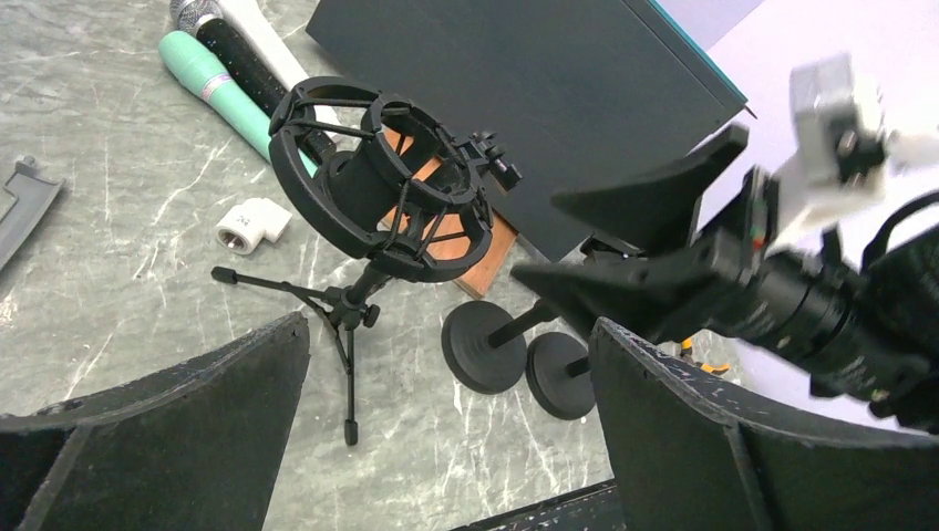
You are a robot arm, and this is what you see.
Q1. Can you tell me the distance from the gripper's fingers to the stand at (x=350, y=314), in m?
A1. 0.28 m

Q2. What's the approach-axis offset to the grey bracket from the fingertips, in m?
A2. 0.21 m

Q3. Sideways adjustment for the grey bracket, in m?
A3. left 0.35 m

